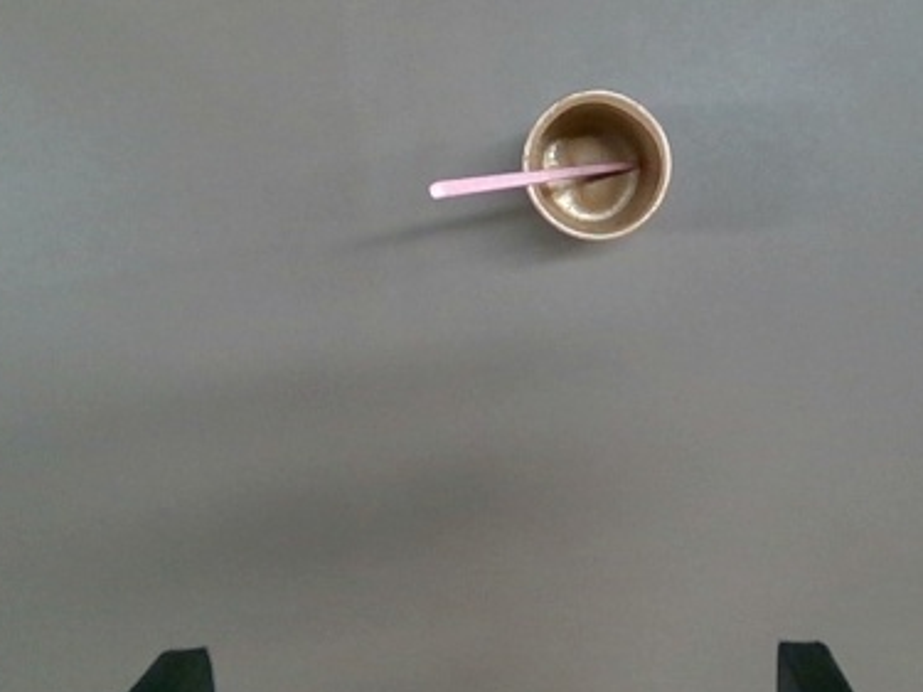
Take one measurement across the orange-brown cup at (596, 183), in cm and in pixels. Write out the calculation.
Physical span ≈ 9.4 cm
Endpoints: (596, 92), (596, 240)
Span in the image = 240 − 92 = 148 px
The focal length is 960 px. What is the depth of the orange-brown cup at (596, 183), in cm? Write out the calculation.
Distance from the camera = focal length × physical span ÷ span in the image = 960 × 9.4 ÷ 148 = 61.0 cm
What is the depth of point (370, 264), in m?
0.650
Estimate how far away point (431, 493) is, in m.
0.670
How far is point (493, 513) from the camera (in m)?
0.671
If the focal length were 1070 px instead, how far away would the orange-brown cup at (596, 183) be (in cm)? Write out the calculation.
Distance from the camera = focal length × physical span ÷ span in the image = 1070 × 9.4 ÷ 148 = 68.0 cm
